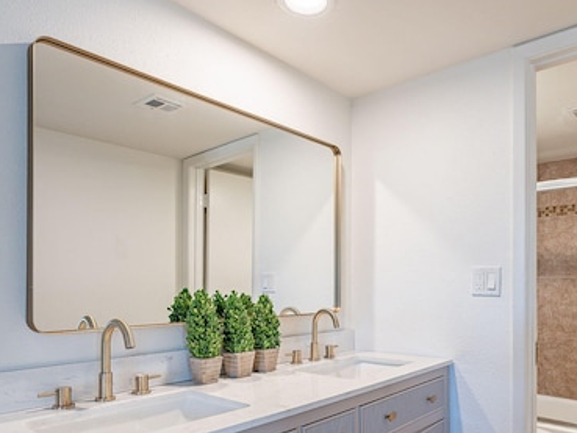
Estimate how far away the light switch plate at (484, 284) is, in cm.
192.8
